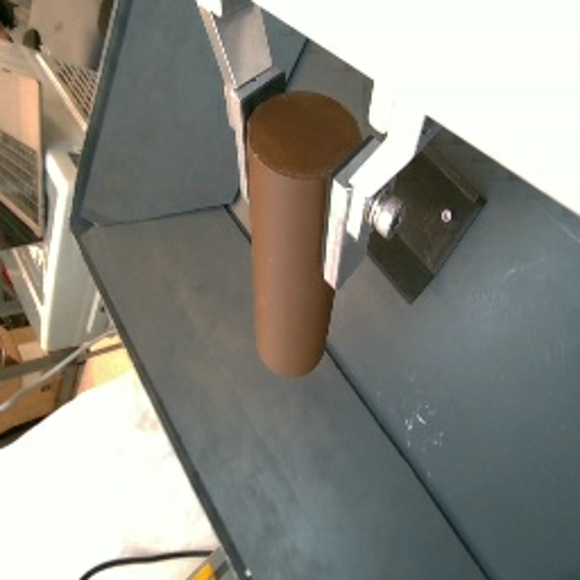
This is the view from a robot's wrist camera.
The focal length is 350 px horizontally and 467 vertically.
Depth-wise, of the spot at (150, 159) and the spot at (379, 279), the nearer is the spot at (379, 279).
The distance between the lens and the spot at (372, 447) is 0.43 meters.
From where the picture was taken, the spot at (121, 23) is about 0.45 meters away.
